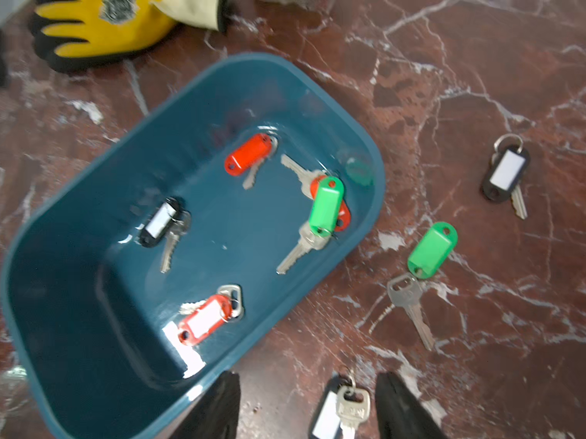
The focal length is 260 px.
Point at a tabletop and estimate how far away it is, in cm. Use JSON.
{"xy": [546, 381], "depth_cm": 17.7}
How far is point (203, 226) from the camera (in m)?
0.231
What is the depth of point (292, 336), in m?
0.203
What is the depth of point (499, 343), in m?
0.186
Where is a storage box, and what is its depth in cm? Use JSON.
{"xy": [65, 305], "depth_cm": 19.3}
